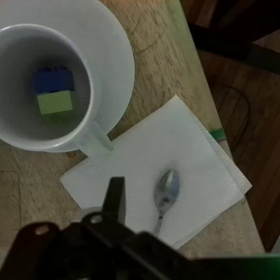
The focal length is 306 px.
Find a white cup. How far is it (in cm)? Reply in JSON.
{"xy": [0, 98], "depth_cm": 25.8}
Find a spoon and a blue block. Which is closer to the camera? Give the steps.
Spoon: at (168, 190), depth ≈ 34.4 cm
Blue block: at (53, 80), depth ≈ 29.6 cm
Compare the depths: 29.6 < 34.4
Closer to the camera: blue block
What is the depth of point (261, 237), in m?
1.330
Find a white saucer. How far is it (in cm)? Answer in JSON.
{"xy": [115, 63], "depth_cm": 32.5}
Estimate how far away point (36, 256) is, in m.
0.094
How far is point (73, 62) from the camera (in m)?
0.319
